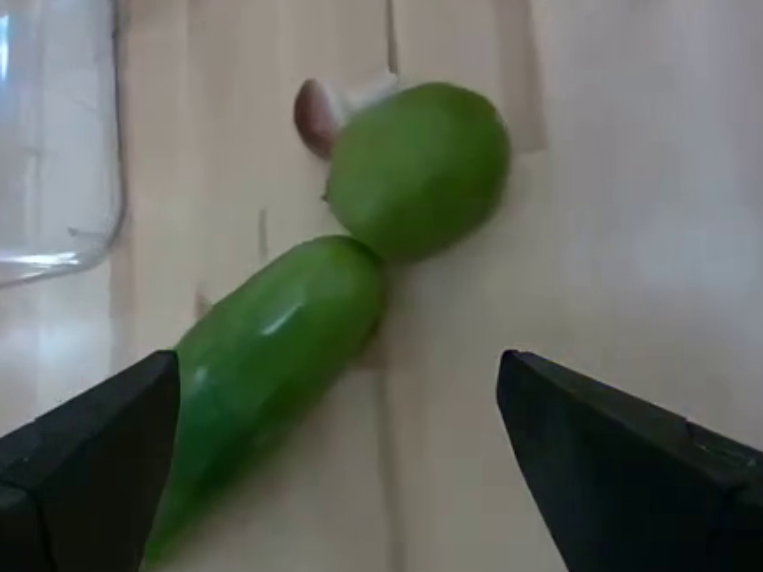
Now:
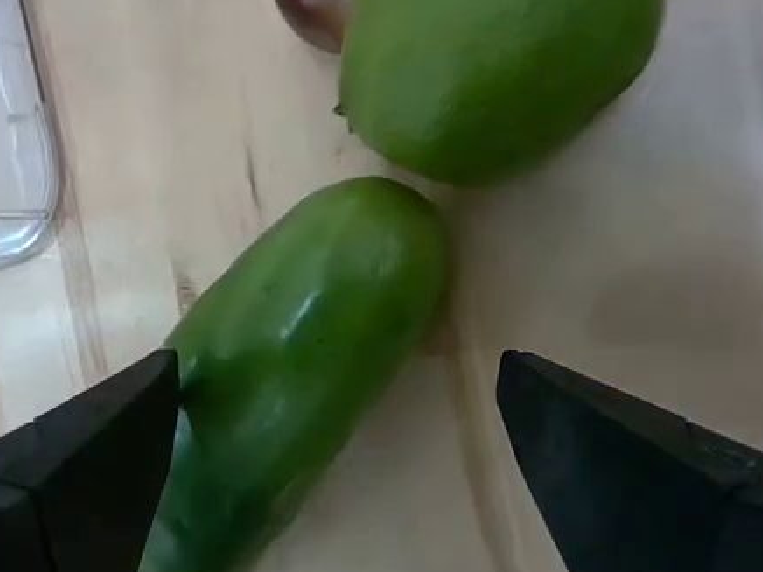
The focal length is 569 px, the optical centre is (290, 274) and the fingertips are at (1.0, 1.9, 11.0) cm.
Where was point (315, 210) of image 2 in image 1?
[303, 252]
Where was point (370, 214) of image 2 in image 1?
[337, 259]
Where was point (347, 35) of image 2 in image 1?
[333, 152]
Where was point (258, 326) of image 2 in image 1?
[251, 326]
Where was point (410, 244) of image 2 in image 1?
[356, 286]
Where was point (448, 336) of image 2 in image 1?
[380, 360]
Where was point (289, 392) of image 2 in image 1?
[265, 372]
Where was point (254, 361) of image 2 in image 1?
[246, 348]
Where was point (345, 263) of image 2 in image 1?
[313, 291]
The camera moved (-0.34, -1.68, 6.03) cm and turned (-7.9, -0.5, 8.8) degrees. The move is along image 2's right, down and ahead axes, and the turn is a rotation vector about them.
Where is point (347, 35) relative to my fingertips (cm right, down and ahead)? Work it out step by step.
Match in image 1: (333, 152)
Lens distortion: small
Corrected for the turn = (333, 152) rotated by (7.9, 0.5, -8.8) degrees = (314, 61)
Shift in x = 314 - 347 = -33 px
Pixels from centre = 314 - 290 = 24 px
Depth = (focal length · move right - pixels from centre · move ahead) / shift = (569 · (-0.34) - 24 · 6.03) / (-33) = (-193.46 - 144.72) / (-33) = -338.18 / (-33) = 10.2 cm
Right of the camera = (x - centre x) · depth / focal length = (347 - 290) · 10.2 / 569 = 1.0 cm
Down from the camera = (y - centre y) · depth / focal length = (35 - 274) · 10.2 / 569 = -4.3 cm
Offset = (right, down, depth) - fingertips = (1.0, -4.3, 10.2) - (1.0, 1.9, 11.0) = (0.0, -6.2, -0.8) cm
Between the fingers? no
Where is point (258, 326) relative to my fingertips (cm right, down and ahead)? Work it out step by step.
Match in image 1: (251, 326)
Lens distortion: small
Corrected for the turn = (251, 326) rotated by (7.9, 0.5, -8.8) degrees = (258, 253)
Shift in y = 253 - 326 = -73 px
Pixels from centre = 253 - 274 = -21 px
Depth = (focal length · move down - pixels from centre · move ahead) / shift = (569 · (-1.68) - (-21) · 6.03) / (-73) = (-955.92 - (-126.63)) / (-73) = -829.29 / (-73) = 11.4 cm
Right of the camera = (x - centre x) · depth / focal length = (258 - 290) · 11.4 / 569 = -0.6 cm
Down from the camera = (y - centre y) · depth / focal length = (326 - 274) · 11.4 / 569 = 1.0 cm
Offset = (right, down, depth) - fingertips = (-0.6, 1.0, 11.4) - (1.0, 1.9, 11.0) = (-1.6, -0.9, 0.4) cm
Between the fingers? maybe
